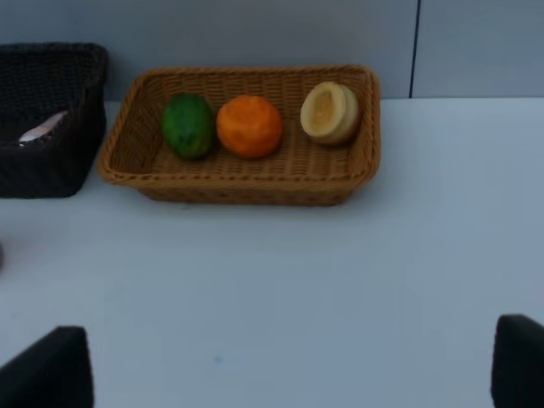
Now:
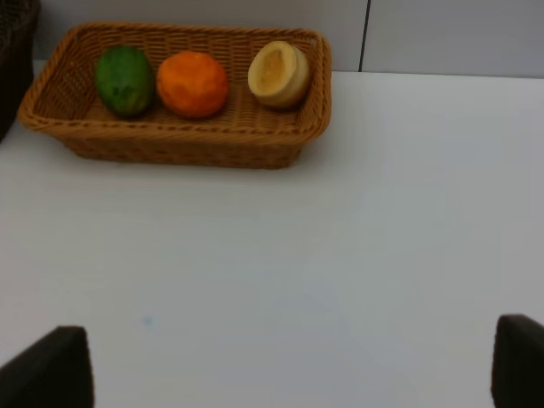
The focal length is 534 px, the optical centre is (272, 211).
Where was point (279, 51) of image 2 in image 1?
[329, 92]
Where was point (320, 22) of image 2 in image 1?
[369, 56]
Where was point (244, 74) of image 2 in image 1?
[297, 111]
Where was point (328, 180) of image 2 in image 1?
[380, 215]
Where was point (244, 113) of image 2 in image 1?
[298, 150]
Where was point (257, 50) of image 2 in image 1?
[308, 88]
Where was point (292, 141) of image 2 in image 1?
[344, 187]
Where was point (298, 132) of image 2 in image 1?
[349, 177]
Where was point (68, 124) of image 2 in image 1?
[141, 177]
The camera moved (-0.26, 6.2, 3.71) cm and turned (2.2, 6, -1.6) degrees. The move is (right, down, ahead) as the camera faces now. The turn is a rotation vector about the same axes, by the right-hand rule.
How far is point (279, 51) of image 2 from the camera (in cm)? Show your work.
Same point in image 1: (329, 92)
Lens distortion: small
Corrected for the turn = (329, 92) rotated by (-2.2, -6, 1.6) degrees = (276, 115)
Parallax in y = 115 - 51 = 64 px
Pixels from centre = 115 - 211 = -96 px
Depth = (focal length × move down - pixels from centre × move ahead) / parallax = (534 × 6.2 - (-96) × 3.71) / 64 = (3310.8 - (-356.16)) / 64 = 3666.96 / 64 = 57.3 cm
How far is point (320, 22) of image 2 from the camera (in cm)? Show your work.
Same point in image 1: (369, 56)
Lens distortion: small
Corrected for the turn = (369, 56) rotated by (-2.2, -6, 1.6) degrees = (315, 82)
Parallax in y = 82 - 22 = 60 px
Pixels from centre = 82 - 211 = -129 px
Depth = (focal length × move down - pixels from centre × move ahead) / parallax = (534 × 6.2 - (-129) × 3.71) / 60 = (3310.8 - (-478.59)) / 60 = 3789.39 / 60 = 63.2 cm
